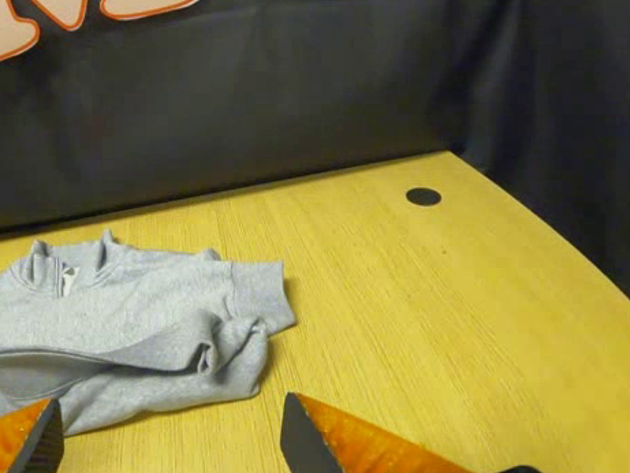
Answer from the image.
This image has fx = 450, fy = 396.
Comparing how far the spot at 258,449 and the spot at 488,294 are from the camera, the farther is the spot at 488,294.
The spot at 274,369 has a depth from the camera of 0.405 m.
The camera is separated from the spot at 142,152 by 0.627 m.
